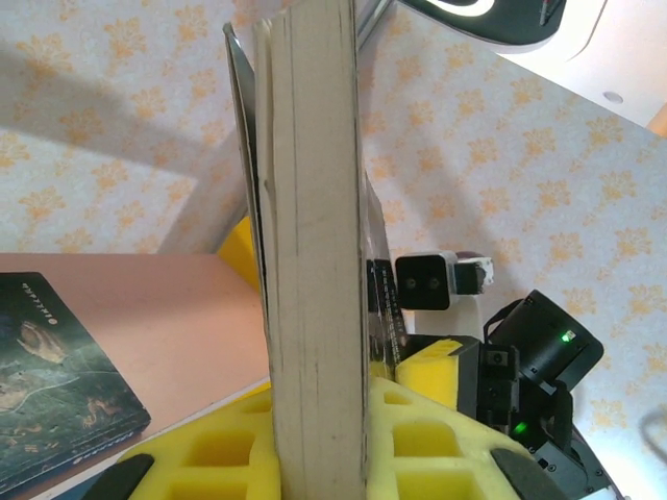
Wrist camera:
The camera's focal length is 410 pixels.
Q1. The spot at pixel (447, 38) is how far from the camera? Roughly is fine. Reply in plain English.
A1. That's 77 cm.

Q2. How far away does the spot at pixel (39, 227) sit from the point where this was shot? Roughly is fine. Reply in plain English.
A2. 56 cm.

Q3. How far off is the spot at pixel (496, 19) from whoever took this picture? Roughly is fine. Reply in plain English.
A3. That's 283 cm.

